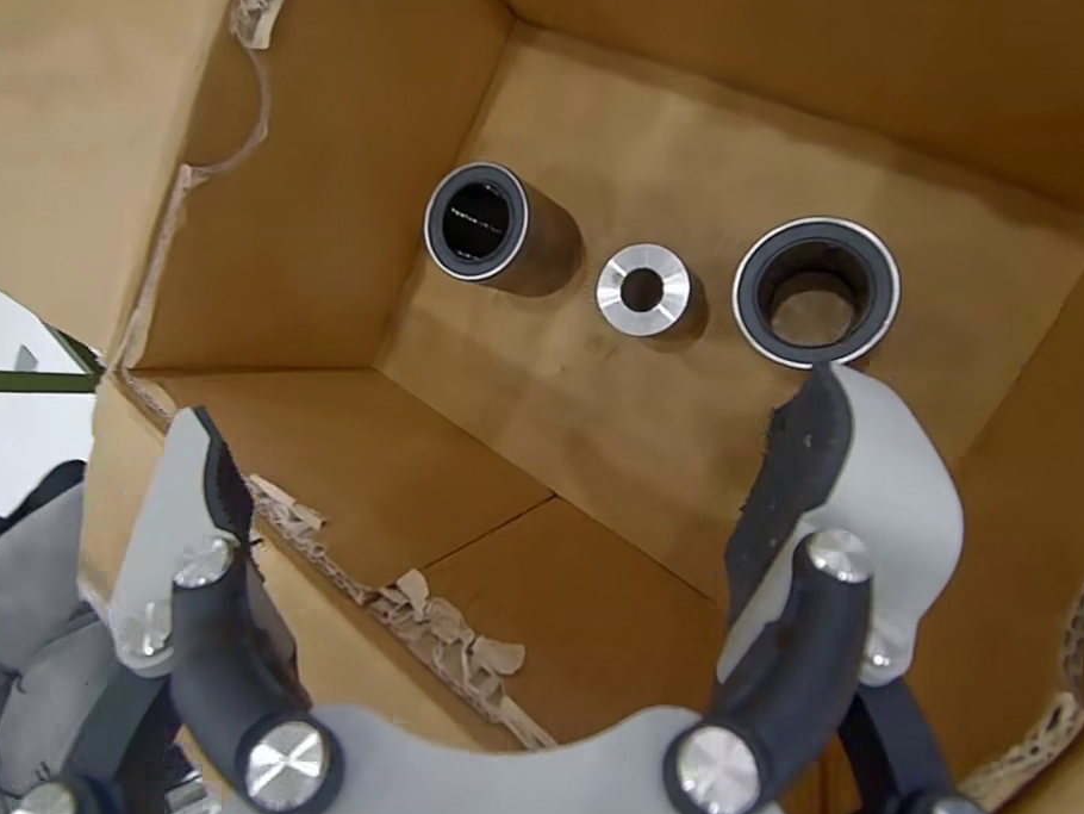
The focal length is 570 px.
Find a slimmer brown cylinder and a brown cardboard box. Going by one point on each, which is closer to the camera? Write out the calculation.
Slimmer brown cylinder: at (490, 227), depth ≈ 25.9 cm
Brown cardboard box: at (1046, 73), depth ≈ 14.1 cm
Depths: 14.1 < 25.9
Answer: brown cardboard box
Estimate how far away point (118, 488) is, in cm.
21.9
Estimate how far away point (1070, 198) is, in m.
0.194
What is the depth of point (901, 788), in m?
0.067
